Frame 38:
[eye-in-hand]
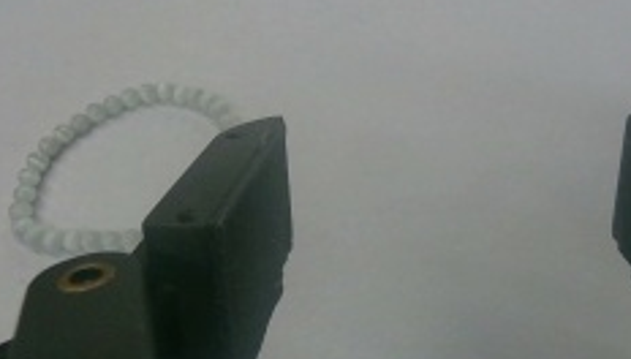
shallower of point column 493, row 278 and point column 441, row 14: point column 493, row 278
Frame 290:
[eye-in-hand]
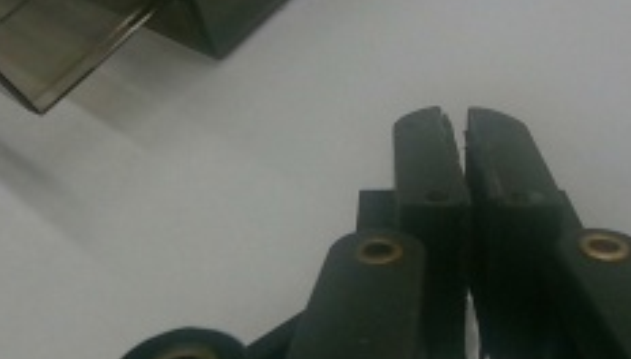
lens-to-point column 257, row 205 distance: 8 inches
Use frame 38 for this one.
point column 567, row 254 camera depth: 6 inches
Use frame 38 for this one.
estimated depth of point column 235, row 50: 8 inches
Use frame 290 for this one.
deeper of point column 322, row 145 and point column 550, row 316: point column 322, row 145
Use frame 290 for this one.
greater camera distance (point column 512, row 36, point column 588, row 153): point column 512, row 36
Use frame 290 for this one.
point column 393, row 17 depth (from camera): 10 inches
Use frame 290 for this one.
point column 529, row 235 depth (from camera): 3 inches
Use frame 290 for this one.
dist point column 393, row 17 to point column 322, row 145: 3 inches
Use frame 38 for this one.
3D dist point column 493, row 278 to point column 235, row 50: 5 inches
